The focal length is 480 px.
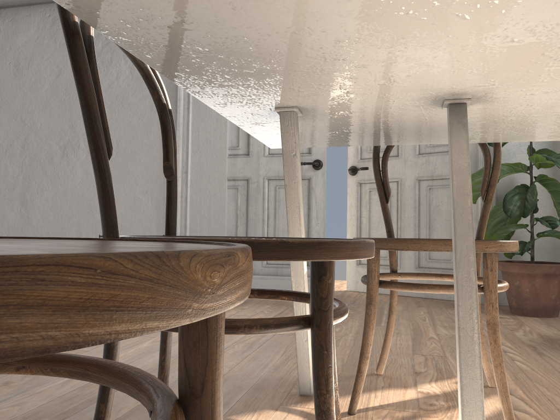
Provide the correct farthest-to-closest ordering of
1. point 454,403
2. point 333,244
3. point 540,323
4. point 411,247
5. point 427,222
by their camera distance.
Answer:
point 427,222 → point 540,323 → point 454,403 → point 411,247 → point 333,244

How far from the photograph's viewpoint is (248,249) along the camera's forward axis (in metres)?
0.27

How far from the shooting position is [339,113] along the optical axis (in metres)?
1.17

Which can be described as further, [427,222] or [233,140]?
[233,140]

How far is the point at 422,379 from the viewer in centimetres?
155

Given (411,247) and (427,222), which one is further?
(427,222)

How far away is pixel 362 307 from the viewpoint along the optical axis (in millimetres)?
3097

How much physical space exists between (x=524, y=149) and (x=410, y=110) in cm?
259

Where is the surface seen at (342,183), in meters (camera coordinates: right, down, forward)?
(5.80, -2.85, 44.94)

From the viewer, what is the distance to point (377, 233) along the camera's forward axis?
3859 millimetres

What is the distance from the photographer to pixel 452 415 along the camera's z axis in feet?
4.08

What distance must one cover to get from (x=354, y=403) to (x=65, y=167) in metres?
3.69

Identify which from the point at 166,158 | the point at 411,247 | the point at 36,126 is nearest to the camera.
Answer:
the point at 166,158

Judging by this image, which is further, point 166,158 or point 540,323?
point 540,323

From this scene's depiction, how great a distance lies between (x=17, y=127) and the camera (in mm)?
4317

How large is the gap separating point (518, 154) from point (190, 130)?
244cm

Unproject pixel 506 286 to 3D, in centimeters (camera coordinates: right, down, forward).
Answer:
(58, 19, 125)

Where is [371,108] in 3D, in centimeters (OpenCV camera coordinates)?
(21, -24, 111)

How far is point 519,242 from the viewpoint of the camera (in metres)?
2.88

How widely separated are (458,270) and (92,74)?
707mm

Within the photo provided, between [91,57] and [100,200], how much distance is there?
21 cm

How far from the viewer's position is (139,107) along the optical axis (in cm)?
403

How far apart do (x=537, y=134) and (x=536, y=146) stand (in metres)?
2.19
